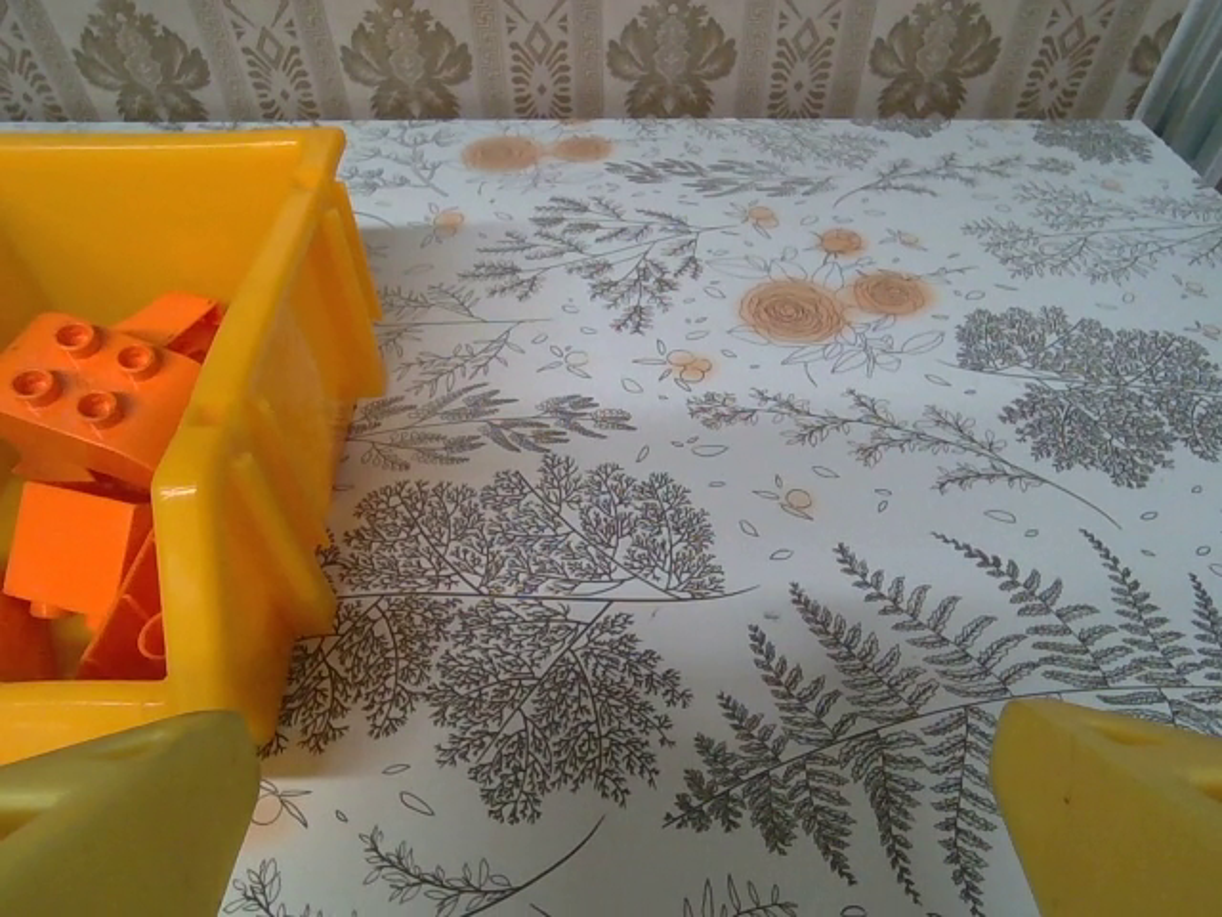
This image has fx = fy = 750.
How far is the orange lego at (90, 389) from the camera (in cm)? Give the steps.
True size ≈ 3.8 cm
Endpoints: (67, 465), (110, 329)
Size in pixels = √((110 - 67)² + (465 - 329)²) = 143 px
Distance from the camera = focal length × true size / size in pixels = 750 × 3.8 / 143 = 19.9 cm
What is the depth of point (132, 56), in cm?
39.1
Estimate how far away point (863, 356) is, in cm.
26.7
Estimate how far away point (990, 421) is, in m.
0.24
